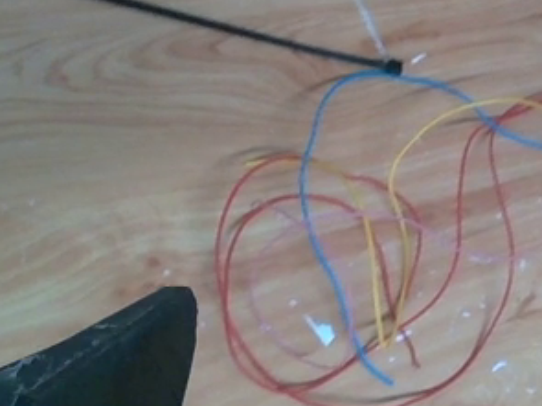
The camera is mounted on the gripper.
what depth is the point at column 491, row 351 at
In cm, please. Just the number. 36.5
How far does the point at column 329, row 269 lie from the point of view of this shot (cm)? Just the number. 35.4
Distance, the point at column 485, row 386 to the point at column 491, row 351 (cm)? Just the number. 1.8
